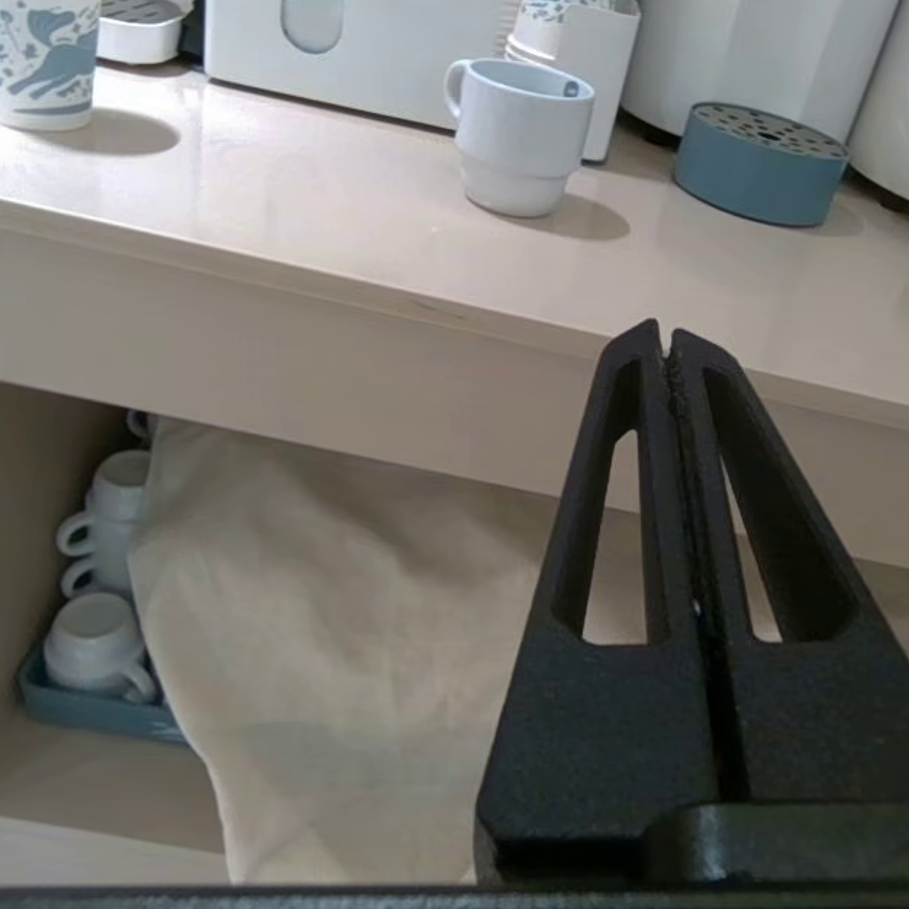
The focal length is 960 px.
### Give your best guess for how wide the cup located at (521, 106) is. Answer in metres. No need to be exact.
roughly 0.07 m

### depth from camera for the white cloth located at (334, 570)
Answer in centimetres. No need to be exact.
I'd say 72 cm.

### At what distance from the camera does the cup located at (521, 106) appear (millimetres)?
I'd say 516 mm.

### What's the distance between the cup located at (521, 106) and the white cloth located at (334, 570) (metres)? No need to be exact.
My estimate is 0.39 m.

